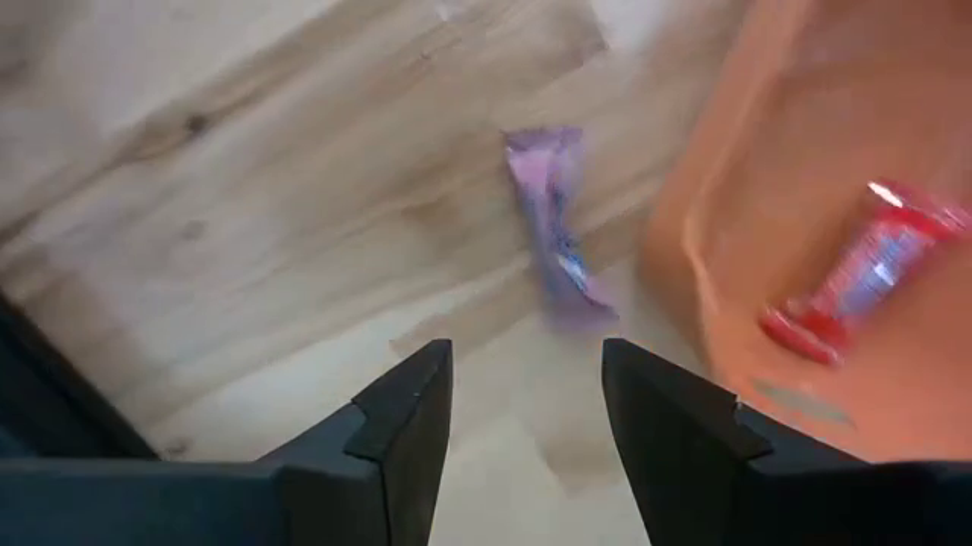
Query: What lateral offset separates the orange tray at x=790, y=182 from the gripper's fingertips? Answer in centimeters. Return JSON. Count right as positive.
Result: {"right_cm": 8.4}
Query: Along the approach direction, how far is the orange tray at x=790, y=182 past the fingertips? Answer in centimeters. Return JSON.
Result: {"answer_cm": 5.7}
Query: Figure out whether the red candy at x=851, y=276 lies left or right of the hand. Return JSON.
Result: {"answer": "right"}
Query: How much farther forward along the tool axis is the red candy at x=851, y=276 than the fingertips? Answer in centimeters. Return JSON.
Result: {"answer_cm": 4.6}
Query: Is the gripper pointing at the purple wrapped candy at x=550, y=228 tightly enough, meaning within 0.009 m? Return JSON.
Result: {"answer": false}
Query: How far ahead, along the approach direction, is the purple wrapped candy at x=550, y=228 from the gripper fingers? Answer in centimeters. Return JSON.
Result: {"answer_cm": 5.5}
